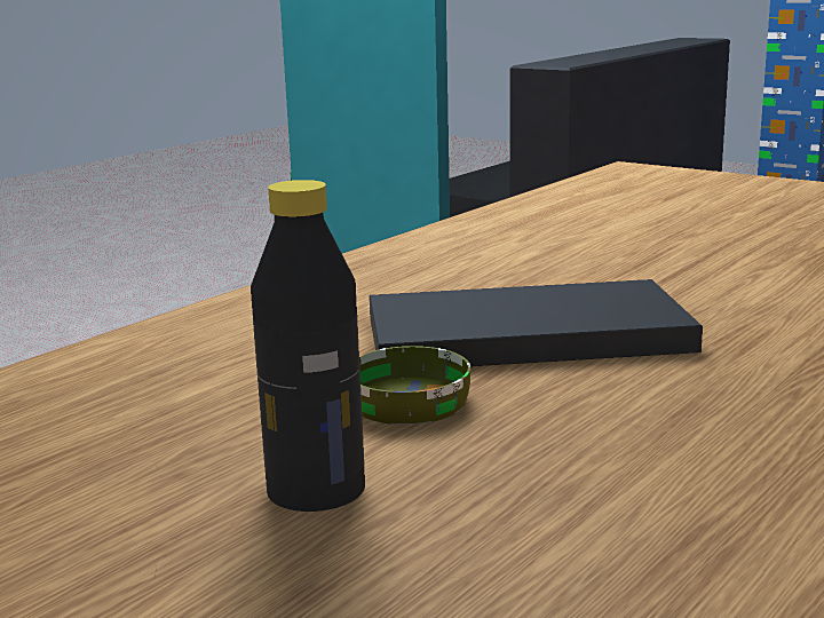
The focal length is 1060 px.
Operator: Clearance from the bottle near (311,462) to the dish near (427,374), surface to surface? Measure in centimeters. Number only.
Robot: 6
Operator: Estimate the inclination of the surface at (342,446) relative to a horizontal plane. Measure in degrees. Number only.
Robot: 90
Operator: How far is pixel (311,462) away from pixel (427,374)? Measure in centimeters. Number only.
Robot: 20
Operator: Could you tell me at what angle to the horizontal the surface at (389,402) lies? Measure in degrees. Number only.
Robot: 87
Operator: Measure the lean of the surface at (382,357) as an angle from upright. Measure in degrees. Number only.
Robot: 2
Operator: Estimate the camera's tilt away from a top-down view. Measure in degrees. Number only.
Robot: 72
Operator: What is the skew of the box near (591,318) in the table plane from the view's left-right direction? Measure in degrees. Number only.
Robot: 5
